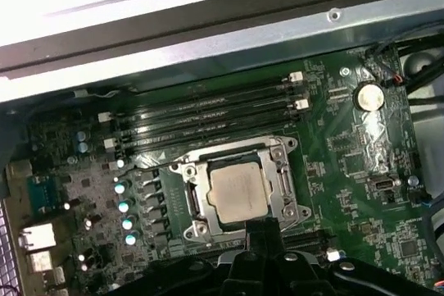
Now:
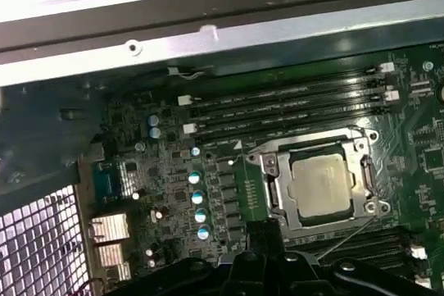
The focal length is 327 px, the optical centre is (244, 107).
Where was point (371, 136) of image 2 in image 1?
[290, 143]
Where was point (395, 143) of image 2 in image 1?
[314, 149]
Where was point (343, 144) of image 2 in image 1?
[259, 152]
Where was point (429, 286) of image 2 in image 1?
hidden
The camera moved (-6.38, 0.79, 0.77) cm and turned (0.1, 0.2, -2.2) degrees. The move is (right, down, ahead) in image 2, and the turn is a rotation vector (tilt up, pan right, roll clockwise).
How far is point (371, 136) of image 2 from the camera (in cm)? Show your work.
In image 1: (290, 143)
Lens distortion: small
Without the rotation = (290, 143) rotated by (-0.1, -0.2, 2.2) degrees = (287, 145)
Parallax in x = 287 − 371 = -84 px
Pixels from centre = 287 − 244 = 43 px
Depth = (focal length × move right − pixels from centre × move ahead) ÷ parallax = (327 × (-6.38) − 43 × 0.77) ÷ (-84) = (-2086.26 − 33.11) ÷ (-84) = -2119.37 ÷ (-84) = 25.2 cm
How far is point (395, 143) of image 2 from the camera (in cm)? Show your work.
In image 1: (314, 149)
Lens distortion: small
Without the rotation = (314, 149) rotated by (-0.1, -0.2, 2.2) degrees = (311, 152)
Parallax in x = 311 − 395 = -84 px
Pixels from centre = 311 − 244 = 67 px
Depth = (focal length × move right − pixels from centre × move ahead) ÷ parallax = (327 × (-6.38) − 67 × 0.77) ÷ (-84) = (-2086.26 − 51.59) ÷ (-84) = -2137.85 ÷ (-84) = 25.5 cm
